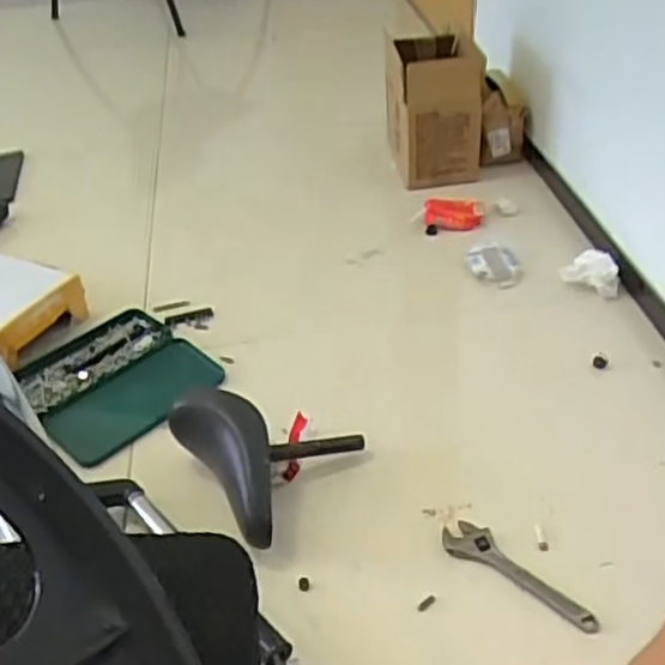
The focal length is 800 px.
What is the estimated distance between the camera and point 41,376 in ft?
4.004

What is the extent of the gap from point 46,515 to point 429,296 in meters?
1.067

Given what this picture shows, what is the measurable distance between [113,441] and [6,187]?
3.076 feet

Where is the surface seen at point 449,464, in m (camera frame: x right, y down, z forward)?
(0.152, 0.171, 1.029)

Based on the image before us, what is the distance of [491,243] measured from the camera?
4.635 ft

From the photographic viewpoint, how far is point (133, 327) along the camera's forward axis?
1.290 metres

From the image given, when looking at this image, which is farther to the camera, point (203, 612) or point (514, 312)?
point (514, 312)

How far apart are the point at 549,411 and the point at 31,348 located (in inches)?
30.96

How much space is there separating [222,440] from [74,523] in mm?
668

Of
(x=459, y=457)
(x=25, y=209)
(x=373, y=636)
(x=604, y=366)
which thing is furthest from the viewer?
(x=25, y=209)

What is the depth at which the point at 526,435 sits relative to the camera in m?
1.053

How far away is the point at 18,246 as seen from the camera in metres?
1.644

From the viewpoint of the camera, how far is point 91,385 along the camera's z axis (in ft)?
3.992

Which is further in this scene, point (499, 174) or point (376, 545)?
point (499, 174)

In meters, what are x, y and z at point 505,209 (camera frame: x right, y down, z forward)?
(0.322, -0.230, 1.486)

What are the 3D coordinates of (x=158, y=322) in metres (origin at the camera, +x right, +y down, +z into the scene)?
(-0.281, -0.015, 1.298)

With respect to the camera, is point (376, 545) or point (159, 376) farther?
point (159, 376)

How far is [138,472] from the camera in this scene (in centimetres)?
102.6

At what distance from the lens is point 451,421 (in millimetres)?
1107

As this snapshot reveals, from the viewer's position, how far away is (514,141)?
1.674 metres

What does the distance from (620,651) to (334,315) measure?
2.256 ft

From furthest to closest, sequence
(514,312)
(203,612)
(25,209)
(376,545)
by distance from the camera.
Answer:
(25,209) > (514,312) > (376,545) > (203,612)

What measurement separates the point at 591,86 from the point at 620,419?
45.4 centimetres
